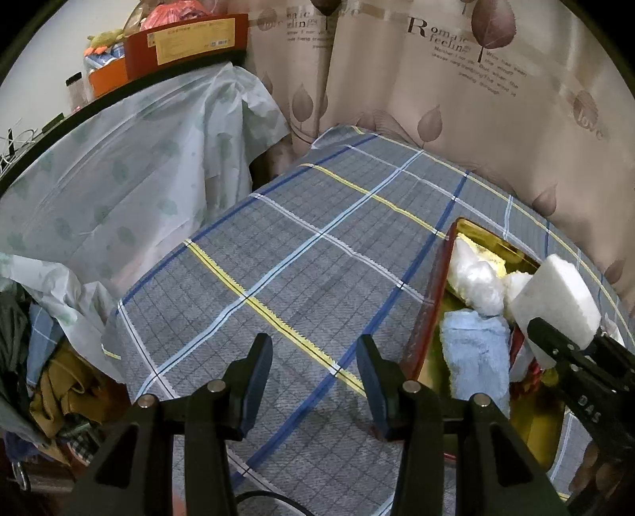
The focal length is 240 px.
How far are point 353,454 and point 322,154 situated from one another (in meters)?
0.415

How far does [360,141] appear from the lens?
0.427m

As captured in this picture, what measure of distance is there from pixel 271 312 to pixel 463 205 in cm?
33.3

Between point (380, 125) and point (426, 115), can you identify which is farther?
point (380, 125)

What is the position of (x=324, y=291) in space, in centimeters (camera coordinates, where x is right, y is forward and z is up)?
(1.1, 22.5, -1.7)

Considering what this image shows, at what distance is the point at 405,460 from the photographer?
0.046m

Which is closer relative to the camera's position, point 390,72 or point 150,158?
point 390,72

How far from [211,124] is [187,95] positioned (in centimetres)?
11.4

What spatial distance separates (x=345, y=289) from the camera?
22.7 centimetres

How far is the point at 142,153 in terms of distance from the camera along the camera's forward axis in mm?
436

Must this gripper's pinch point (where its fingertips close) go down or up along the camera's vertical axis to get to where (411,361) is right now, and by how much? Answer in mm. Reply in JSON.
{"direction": "down", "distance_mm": 28}

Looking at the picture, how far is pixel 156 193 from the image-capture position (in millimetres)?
524

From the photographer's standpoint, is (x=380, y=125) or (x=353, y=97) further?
(x=380, y=125)

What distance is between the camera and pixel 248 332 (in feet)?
0.646

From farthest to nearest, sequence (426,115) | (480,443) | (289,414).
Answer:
(426,115)
(289,414)
(480,443)

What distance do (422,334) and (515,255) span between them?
0.183 metres

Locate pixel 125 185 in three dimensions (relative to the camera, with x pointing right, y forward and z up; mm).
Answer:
(-466, 443, 220)

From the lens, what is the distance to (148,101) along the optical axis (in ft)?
1.188

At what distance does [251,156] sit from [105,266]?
0.573 m

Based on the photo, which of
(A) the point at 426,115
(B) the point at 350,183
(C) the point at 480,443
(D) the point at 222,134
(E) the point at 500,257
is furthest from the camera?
(D) the point at 222,134

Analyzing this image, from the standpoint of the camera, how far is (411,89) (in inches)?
14.25

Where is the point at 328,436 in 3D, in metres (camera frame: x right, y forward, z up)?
(0.011, 0.149, -0.119)

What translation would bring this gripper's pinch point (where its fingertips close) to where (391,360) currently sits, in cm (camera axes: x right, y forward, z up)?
(6.6, 5.8, -3.8)

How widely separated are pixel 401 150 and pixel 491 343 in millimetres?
398

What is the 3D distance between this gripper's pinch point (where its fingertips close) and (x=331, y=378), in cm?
6.8

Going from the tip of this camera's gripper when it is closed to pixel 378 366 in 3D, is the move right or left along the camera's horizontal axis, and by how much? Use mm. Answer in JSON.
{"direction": "right", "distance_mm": 27}

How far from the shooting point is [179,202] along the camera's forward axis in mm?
567
